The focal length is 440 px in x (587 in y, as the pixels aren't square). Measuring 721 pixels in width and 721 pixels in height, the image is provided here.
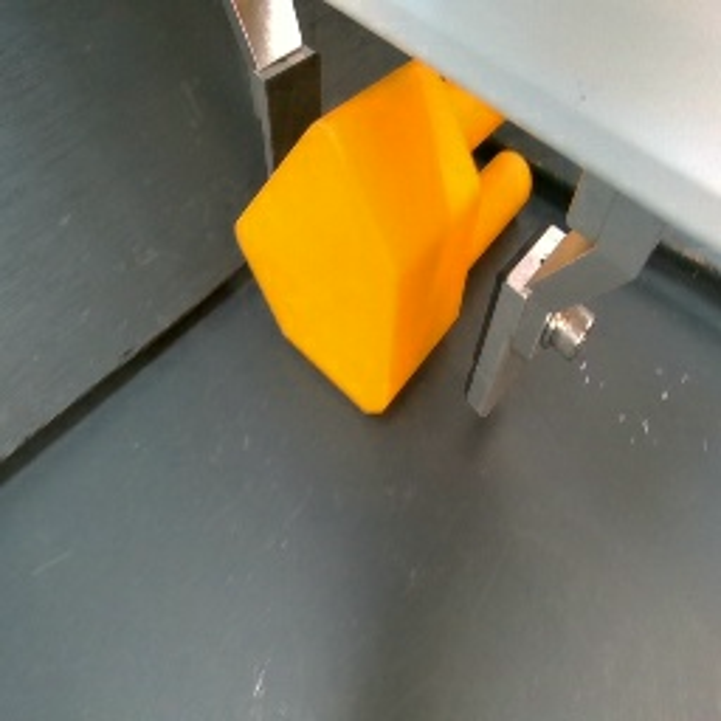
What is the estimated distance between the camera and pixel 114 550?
0.125 meters

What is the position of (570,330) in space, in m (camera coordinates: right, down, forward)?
(0.052, -0.006, 0.105)

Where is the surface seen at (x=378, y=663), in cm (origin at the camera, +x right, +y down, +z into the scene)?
(0.7, 5.6, 10.9)

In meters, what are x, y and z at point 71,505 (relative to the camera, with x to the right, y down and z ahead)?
(-0.084, 0.032, 0.131)

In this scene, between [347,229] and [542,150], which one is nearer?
[347,229]

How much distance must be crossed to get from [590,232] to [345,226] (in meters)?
0.053

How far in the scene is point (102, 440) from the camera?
5.57 inches

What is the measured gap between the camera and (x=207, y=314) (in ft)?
0.543

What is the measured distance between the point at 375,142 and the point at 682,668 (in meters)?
0.120

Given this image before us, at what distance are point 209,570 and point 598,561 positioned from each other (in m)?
0.106

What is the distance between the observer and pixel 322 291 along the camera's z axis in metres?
0.125

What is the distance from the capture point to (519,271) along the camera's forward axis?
107 mm

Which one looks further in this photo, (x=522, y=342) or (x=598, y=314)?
(x=598, y=314)

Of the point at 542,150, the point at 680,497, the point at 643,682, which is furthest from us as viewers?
the point at 542,150

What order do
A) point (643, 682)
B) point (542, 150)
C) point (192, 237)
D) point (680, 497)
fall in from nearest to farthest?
point (643, 682) → point (680, 497) → point (192, 237) → point (542, 150)

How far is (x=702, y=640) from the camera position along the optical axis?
10.8 centimetres

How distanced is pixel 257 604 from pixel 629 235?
0.108 meters

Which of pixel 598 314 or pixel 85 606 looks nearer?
pixel 85 606

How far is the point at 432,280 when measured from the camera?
0.384 feet

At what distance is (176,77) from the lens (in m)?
0.153

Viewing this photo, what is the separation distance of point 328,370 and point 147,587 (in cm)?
6.9

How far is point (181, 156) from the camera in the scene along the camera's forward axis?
0.505 ft

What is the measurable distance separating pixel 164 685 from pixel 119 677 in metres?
0.012
